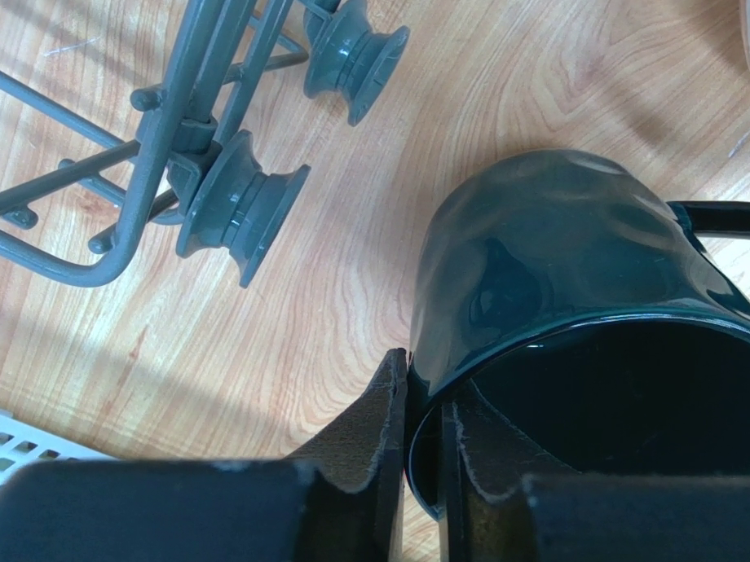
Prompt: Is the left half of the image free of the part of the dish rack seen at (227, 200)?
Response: no

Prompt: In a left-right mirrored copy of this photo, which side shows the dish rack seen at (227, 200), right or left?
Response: right

